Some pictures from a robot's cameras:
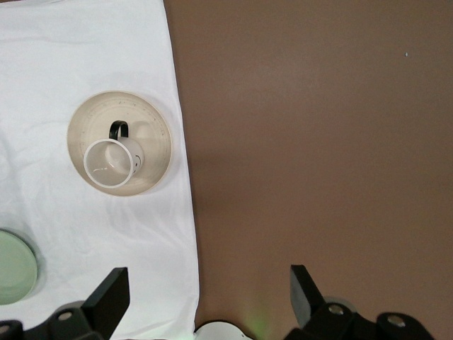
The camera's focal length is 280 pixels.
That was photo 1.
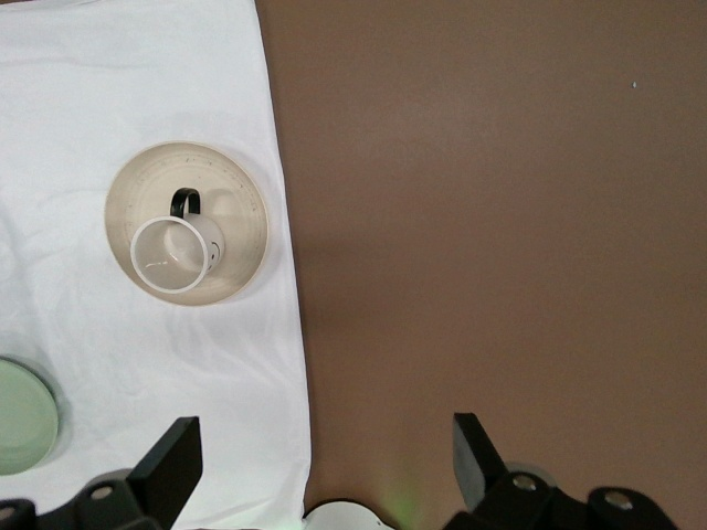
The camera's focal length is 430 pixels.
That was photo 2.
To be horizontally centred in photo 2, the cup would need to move right.
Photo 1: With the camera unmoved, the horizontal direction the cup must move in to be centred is right.
